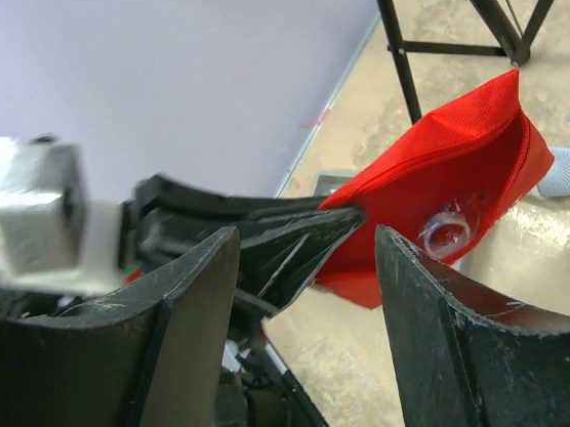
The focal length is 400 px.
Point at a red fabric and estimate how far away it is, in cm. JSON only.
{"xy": [477, 150], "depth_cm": 22.0}
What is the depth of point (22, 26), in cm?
45.3
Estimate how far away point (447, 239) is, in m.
0.267
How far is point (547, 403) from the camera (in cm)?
4.8
